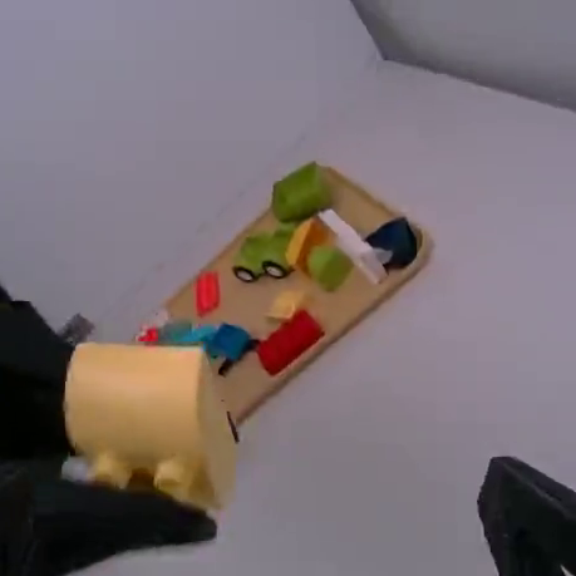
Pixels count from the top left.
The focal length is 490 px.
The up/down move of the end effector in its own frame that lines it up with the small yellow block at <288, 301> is 14.2cm down.
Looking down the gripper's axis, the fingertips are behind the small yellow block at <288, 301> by 38.4cm.
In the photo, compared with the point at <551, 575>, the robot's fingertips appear higher.
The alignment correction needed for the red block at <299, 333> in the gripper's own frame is 3.7cm right and 15.1cm down.
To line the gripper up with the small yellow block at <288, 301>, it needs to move 2.8cm right.
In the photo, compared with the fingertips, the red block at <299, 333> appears higher.
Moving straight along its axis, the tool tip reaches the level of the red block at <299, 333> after 33.6cm.
